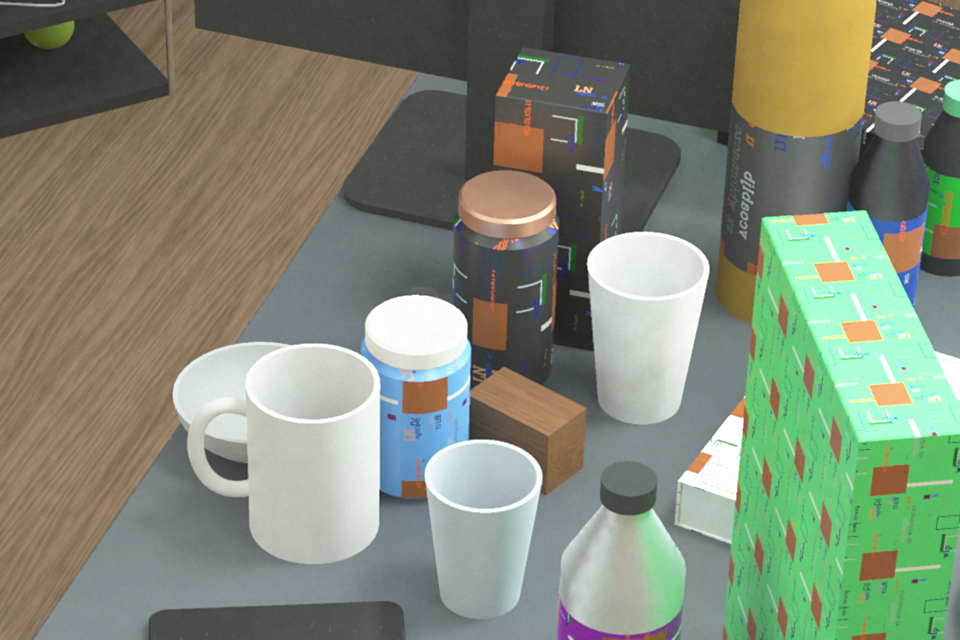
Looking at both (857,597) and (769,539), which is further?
(769,539)

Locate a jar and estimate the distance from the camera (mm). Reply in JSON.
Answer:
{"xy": [417, 386], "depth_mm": 1783}

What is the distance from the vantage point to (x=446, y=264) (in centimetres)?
205.9

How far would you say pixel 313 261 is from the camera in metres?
2.06

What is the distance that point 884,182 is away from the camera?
1920 millimetres

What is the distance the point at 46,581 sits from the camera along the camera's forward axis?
290.4 centimetres

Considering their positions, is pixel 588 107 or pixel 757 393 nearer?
pixel 757 393

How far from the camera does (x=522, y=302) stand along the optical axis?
1883 millimetres

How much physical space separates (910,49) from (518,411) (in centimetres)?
54.6

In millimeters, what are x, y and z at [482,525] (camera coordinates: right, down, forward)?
(1, 119, 1696)

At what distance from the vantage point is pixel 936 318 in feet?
6.62

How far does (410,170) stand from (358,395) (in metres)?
0.38

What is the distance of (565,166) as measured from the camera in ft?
6.23

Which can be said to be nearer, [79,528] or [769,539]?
[769,539]

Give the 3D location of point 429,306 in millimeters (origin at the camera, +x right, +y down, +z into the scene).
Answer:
(-31, -8, 1812)

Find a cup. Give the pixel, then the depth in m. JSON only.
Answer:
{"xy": [482, 523], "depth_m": 1.695}

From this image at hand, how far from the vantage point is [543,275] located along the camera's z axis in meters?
1.88

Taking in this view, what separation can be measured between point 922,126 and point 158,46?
1825mm

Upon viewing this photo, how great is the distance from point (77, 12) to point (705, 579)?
194.1 cm
